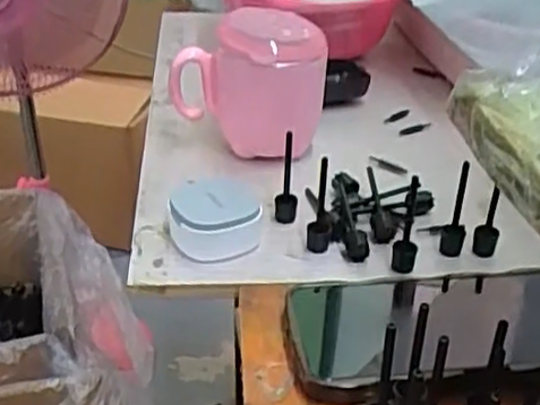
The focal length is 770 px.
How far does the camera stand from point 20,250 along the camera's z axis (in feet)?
3.44

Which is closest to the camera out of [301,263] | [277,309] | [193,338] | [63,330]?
[277,309]

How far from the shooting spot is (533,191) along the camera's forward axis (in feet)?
0.90

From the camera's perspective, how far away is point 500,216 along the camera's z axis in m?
0.47

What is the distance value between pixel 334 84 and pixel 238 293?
284 mm

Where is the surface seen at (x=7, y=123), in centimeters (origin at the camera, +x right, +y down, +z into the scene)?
(-57.3, -17.2, 168.5)

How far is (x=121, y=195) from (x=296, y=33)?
106.6 centimetres

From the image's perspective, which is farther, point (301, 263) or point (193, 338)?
point (193, 338)

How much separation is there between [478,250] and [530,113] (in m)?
0.18

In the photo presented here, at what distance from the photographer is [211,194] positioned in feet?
1.60

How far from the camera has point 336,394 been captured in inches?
14.37

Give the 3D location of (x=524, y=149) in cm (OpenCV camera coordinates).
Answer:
(9.7, -2.0, 29.2)

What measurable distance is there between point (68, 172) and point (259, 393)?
4.235 feet

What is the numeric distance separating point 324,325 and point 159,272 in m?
0.12

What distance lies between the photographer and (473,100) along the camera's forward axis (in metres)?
0.34

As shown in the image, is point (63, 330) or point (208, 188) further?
point (63, 330)

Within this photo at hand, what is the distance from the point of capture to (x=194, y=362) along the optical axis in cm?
139.4

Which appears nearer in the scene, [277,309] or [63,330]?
[277,309]

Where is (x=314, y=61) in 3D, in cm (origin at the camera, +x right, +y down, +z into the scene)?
(3.0, -9.6, 52.3)

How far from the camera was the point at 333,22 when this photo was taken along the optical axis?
676 millimetres

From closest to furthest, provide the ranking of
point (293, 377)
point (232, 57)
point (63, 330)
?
1. point (293, 377)
2. point (232, 57)
3. point (63, 330)

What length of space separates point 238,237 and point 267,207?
5.6 cm

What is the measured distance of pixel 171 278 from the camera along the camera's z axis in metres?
0.45
